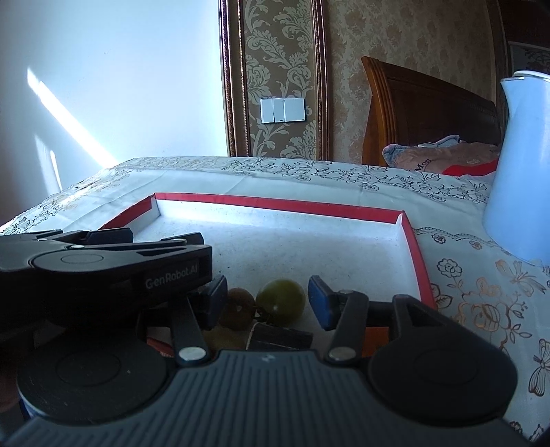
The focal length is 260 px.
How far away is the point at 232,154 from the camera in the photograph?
0.88 meters

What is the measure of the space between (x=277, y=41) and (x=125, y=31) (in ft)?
1.84

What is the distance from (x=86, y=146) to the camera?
74.4cm

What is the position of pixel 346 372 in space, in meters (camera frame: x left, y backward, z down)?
(-0.018, -0.049, 0.035)

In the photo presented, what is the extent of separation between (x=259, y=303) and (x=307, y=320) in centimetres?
4.0

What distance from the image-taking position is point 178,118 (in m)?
0.83

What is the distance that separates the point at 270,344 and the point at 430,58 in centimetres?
172.3

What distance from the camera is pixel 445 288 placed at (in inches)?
7.31

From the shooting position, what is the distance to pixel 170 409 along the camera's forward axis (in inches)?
1.46

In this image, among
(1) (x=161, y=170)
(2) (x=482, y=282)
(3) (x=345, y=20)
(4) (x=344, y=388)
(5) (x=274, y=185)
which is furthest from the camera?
(3) (x=345, y=20)

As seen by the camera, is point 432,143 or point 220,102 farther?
point 432,143

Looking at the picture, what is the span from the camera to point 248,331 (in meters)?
0.15

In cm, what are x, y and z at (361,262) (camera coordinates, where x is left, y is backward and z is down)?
(-8.9, -23.0, 4.1)

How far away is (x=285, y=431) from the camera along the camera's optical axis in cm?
3.4

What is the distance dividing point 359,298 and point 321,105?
3.250ft

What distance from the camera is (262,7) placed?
0.69 metres

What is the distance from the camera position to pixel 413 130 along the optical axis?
1.05 m

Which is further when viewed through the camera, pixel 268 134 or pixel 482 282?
pixel 268 134

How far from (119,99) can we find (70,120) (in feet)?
0.69

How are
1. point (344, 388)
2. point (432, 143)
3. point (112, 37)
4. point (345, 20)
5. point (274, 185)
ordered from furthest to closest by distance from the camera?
point (432, 143)
point (345, 20)
point (112, 37)
point (274, 185)
point (344, 388)

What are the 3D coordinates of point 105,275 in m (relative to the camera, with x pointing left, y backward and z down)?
(0.052, -0.069, 0.018)

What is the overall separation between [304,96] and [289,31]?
0.885 ft
